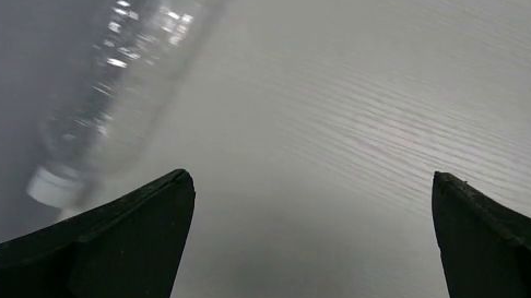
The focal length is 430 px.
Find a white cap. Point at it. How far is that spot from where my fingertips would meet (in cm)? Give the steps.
Where the fingertips would meet: pixel (310, 181), depth ≈ 14.9 cm
White cap: pixel (55, 187), depth ≈ 29.4 cm
Ahead = object depth - fingertip depth = 29.4 - 14.9 = 14.5 cm
Right of the fingertips ≈ -18.2 cm
Down from the fingertips ≈ 2.1 cm
Distance = √(ahead² + right² + down²) = √(14.5² + (-18.2)² + 2.1²) = 23.4 cm
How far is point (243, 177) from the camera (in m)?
0.322
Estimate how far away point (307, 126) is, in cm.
32.3
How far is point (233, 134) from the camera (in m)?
0.326
